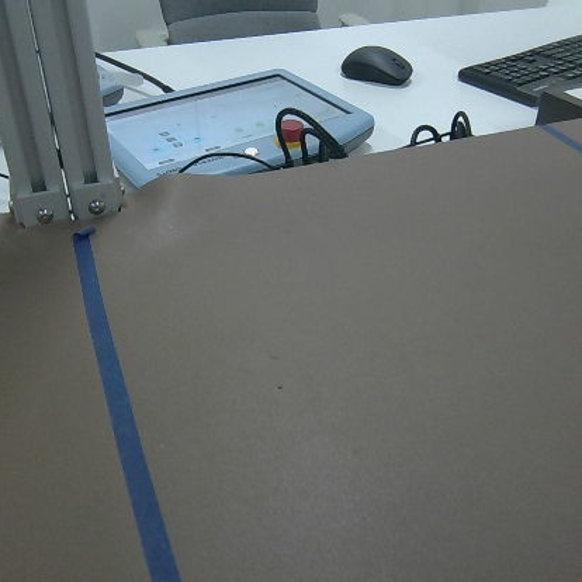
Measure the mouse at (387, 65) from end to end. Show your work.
True size ≈ 9.5 cm
Edges: (345, 59), (410, 69)
Size in pixels = √((410 − 345)² + (69 − 59)²) = 66 px
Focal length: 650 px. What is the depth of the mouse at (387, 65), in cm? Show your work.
Distance = focal length × true size / size in pixels = 650 × 9.5 / 66 = 93.6 cm
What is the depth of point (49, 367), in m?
0.322
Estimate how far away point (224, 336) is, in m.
0.341
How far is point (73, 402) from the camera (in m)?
0.303
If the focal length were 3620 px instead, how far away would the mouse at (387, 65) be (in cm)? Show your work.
Distance = focal length × true size / size in pixels = 3620 × 9.5 / 66 = 521.1 cm
